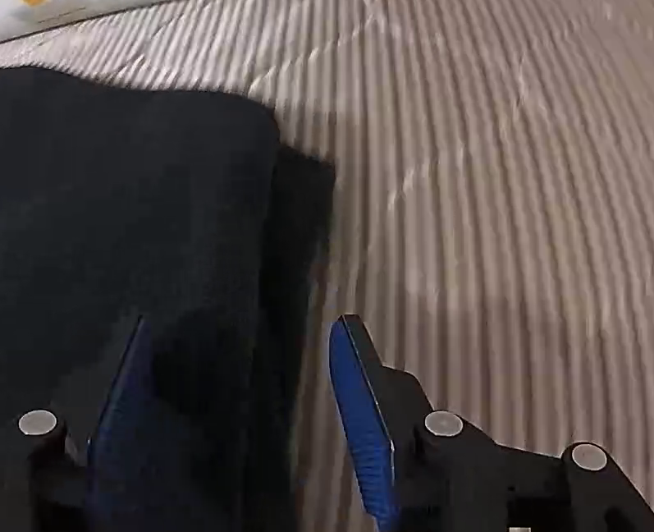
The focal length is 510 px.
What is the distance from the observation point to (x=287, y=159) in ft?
0.69

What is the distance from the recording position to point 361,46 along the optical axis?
0.874 feet

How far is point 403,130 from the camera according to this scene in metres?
0.23

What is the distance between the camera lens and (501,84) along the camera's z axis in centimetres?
23.9

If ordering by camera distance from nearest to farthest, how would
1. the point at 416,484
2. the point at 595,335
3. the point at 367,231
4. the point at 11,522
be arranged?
the point at 11,522 → the point at 416,484 → the point at 595,335 → the point at 367,231

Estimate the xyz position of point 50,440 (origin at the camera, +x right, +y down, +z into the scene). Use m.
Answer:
(-0.041, 0.028, 0.067)

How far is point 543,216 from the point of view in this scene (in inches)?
7.95

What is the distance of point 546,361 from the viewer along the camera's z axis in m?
0.18

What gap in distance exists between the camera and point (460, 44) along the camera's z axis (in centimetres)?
25.5

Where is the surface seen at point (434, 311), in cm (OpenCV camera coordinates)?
(4.1, 1.8, 19.2)

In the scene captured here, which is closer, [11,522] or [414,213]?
[11,522]

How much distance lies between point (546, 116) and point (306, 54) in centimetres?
13.6

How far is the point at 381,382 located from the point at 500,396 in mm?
99

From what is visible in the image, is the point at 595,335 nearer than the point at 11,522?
No

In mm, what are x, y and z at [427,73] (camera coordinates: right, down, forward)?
(56, -98, 250)

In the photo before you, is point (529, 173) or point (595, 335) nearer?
point (595, 335)

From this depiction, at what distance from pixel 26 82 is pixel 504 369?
28.5 centimetres

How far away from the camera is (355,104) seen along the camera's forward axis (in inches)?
9.67

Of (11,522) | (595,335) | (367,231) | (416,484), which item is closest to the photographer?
(11,522)

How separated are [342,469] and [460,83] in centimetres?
18.9

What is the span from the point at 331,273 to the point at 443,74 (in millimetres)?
125

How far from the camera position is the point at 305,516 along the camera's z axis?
0.16 m

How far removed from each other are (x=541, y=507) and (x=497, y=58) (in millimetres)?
237
